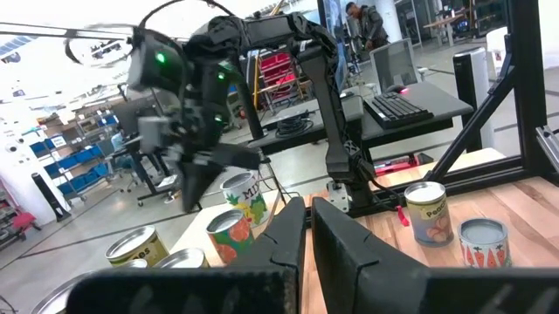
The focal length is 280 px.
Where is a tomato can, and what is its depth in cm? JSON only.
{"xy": [230, 232], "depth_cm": 41.0}
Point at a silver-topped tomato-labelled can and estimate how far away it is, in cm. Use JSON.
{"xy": [141, 244], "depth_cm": 36.2}
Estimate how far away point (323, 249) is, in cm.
8.2
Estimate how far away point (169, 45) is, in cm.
36.0
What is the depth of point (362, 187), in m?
0.67
